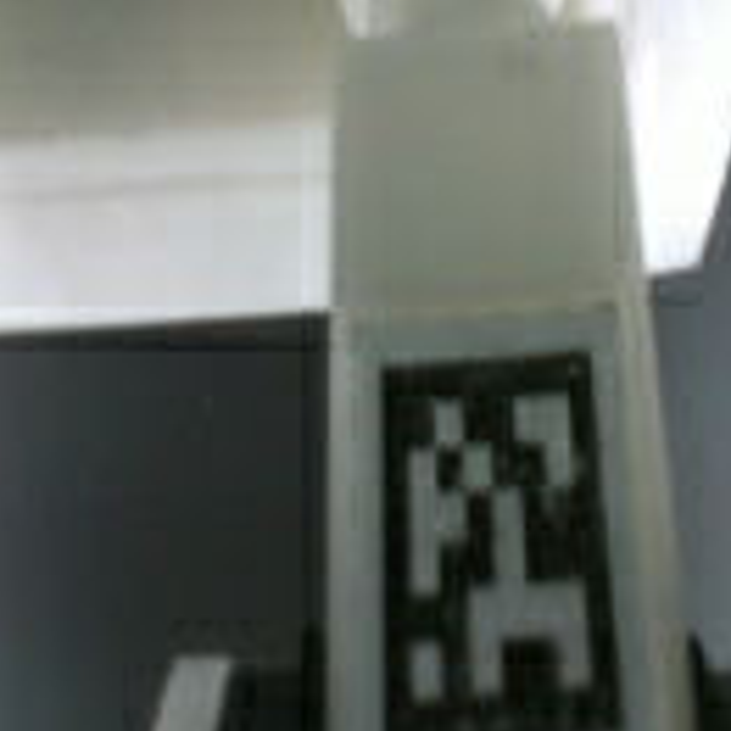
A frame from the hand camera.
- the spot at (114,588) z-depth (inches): 11
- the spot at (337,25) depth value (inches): 6
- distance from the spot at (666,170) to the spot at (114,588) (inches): 8
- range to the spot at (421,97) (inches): 3
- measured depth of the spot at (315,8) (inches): 6
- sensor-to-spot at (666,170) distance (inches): 6
